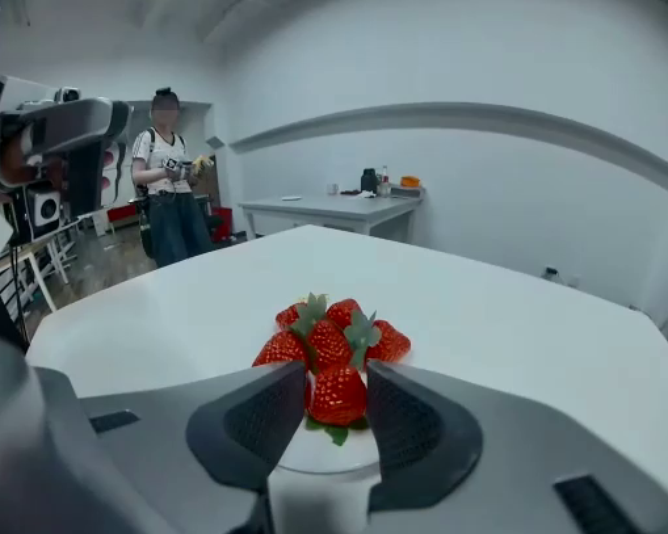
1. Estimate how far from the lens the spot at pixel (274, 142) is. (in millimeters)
The camera is 2160 millimeters from the spot at pixel (274, 142).
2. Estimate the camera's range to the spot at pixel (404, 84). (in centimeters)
Roughly 110.7 centimeters.
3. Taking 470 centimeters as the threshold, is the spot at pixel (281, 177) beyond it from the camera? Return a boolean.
False
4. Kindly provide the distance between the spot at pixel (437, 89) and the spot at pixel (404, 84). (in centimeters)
Estimated: 25.1 centimeters.
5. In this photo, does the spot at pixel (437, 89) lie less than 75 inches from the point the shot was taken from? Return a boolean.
True
